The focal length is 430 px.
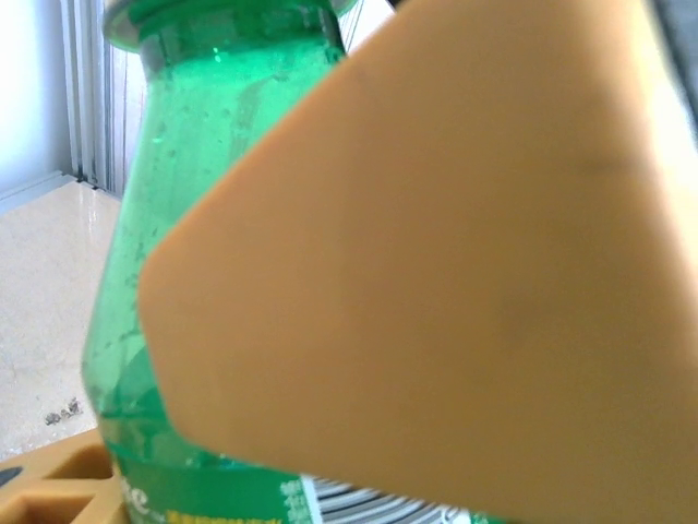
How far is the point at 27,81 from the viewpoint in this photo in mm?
630

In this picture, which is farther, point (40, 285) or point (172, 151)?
point (40, 285)

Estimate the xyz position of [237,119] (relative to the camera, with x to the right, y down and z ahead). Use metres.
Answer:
(-0.016, -0.020, 0.061)

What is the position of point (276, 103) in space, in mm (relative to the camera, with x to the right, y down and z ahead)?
(-10, -23, 62)

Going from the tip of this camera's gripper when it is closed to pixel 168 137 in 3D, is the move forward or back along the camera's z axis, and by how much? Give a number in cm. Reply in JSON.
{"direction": "back", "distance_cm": 3.0}

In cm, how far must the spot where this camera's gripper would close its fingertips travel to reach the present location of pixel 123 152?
74.6

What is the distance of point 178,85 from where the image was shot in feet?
0.21

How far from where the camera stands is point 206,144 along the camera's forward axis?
61 millimetres

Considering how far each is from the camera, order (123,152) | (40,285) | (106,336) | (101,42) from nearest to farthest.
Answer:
(106,336) → (40,285) → (101,42) → (123,152)

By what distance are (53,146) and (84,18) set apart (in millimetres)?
241

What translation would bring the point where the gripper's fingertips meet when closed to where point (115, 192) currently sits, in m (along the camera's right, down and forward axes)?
(-0.407, -0.152, 0.653)

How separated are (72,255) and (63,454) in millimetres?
576

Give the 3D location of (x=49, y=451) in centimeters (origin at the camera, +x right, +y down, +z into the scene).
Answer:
(-4.8, 3.1, 6.9)

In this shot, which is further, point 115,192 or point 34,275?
point 115,192

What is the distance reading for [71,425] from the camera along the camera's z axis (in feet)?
1.29

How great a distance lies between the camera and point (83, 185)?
67.4 cm

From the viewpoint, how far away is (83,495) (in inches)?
2.30

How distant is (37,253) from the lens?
21.12 inches

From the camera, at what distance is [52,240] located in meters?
0.56

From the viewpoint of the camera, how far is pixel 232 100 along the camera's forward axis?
0.06 m

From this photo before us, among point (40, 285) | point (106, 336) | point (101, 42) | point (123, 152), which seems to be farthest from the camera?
point (123, 152)

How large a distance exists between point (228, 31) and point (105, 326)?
0.05 m

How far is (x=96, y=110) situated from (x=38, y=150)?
0.436 feet

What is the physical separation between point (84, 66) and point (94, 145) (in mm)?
130

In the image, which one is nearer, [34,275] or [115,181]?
[34,275]

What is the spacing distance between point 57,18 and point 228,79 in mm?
743
